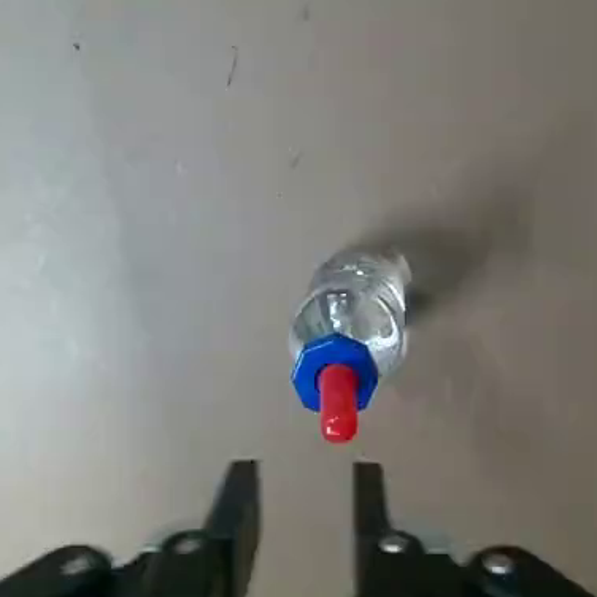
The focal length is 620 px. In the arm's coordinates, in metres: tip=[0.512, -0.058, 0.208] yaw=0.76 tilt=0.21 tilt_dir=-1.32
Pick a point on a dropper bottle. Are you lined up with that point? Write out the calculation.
Dropper bottle: pixel (351, 319)
Going straight down, the gripper lands at: (354, 313)
Offset right in the image ~ -0.001 m
Offset up in the image ~ -0.004 m
Image right, in the arm's axes = (cos(yaw), sin(yaw)) = (cos(0.76), sin(0.76)) = (0.725, 0.689)
Image up, in the arm's axes = (-sin(yaw), cos(yaw)) = (-0.689, 0.725)
Move = offset right * image right + offset up * image up = -0.001 * (0.725, 0.689) + (-0.004) * (-0.689, 0.725) = (0.002, -0.004) m
Target = tip + move = (0.512, -0.058) + (0.002, -0.004) = (0.514, -0.062) m
Distance to move = sqrt(0.002**2 + (-0.004)**2) = 0.004 m
Lined up (within 0.02 m)? 0.004 < 0.02, so yes
